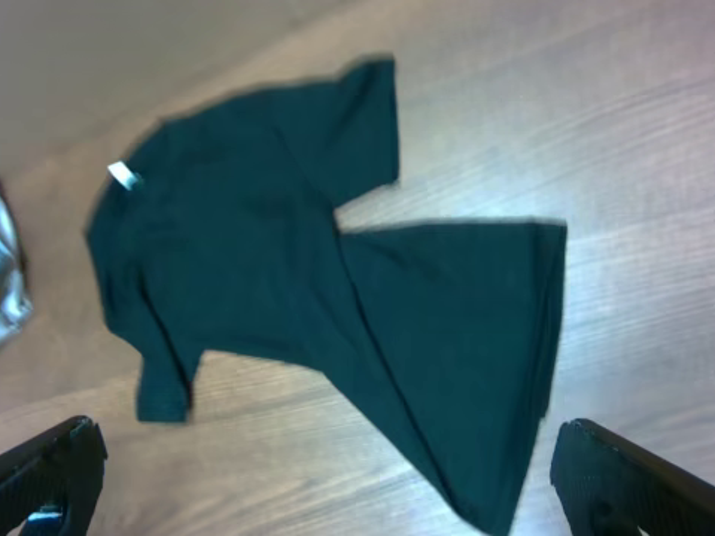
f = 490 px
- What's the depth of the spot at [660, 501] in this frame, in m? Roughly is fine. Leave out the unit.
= 0.07
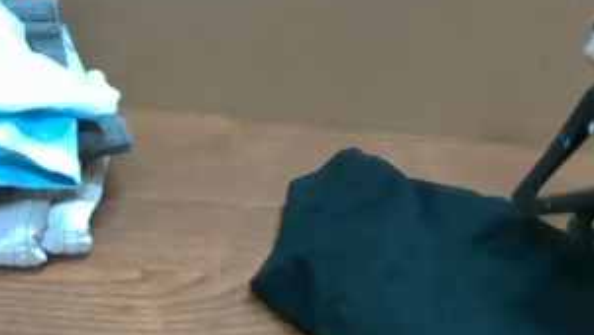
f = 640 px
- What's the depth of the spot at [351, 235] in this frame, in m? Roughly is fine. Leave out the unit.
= 0.44
